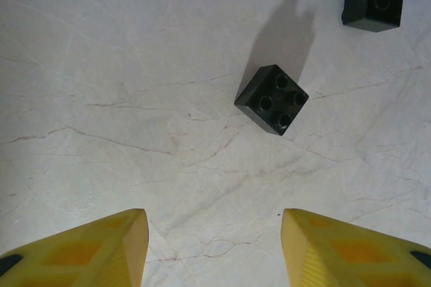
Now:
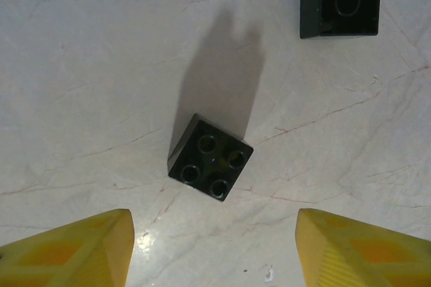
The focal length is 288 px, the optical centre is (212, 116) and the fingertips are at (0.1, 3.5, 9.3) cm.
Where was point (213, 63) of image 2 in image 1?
[279, 30]
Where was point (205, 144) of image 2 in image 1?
[280, 81]
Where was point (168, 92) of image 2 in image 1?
[244, 45]
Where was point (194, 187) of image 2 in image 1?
[263, 119]
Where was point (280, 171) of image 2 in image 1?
[316, 128]
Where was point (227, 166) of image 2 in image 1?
[292, 103]
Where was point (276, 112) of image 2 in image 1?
[318, 79]
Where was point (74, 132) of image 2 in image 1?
[166, 62]
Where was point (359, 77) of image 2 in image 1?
[376, 65]
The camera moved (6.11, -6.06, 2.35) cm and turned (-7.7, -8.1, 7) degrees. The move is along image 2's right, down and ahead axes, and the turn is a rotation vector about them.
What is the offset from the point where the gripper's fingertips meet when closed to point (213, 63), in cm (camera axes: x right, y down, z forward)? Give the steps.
In image 1: (279, 30)
Lens distortion: small
With the camera's turn undone = (279, 30) rotated by (7.7, 8.1, -7) degrees = (314, -30)
Shift in x = 314 − 213 = 101 px
Pixels from centre = 314 − 212 = 102 px
Depth = (focal length × move right − pixels from centre × move ahead) / shift = (288 × 6.11 − 102 × 2.35) / 101 = (1759.68 − 239.7) / 101 = 1519.98 / 101 = 15.0 cm
Right of the camera = (x − centre x) × depth / focal length = (213 − 212) × 15.0 / 288 = 0.1 cm
Down from the camera = (y − centre y) × depth / focal length = (63 − 116) × 15.0 / 288 = -2.8 cm
Offset = (right, down, depth) − fingertips = (0.1, -2.8, 15.0) − (0.1, 3.5, 9.3) = (0.0, -6.3, 5.7) cm
Is that point where the fingertips would close? no
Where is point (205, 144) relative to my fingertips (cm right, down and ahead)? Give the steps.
In image 1: (280, 81)
Lens distortion: small
With the camera's turn undone = (280, 81) rotated by (7.7, 8.1, -7) degrees = (320, 27)
Shift in y = 27 − 144 = -117 px
Pixels from centre = 27 − 116 = -89 px
Depth = (focal length × move down − pixels from centre × move ahead) / shift = (288 × (-6.06) − (-89) × 2.35) / (-117) = (-1745.28 − (-209.15)) / (-117) = -1536.13 / (-117) = 13.1 cm
Right of the camera = (x − centre x) × depth / focal length = (205 − 212) × 13.1 / 288 = -0.3 cm
Down from the camera = (y − centre y) × depth / focal length = (144 − 116) × 13.1 / 288 = 1.3 cm
Offset = (right, down, depth) − fingertips = (-0.3, 1.3, 13.1) − (0.1, 3.5, 9.3) = (-0.4, -2.2, 3.8) cm
Is that point where the fingertips would close? no
